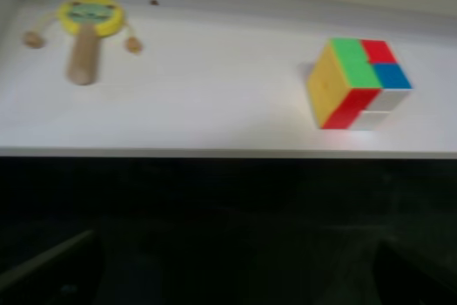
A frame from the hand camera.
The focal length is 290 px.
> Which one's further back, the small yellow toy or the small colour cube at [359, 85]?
the small yellow toy
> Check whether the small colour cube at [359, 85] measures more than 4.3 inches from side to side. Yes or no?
no
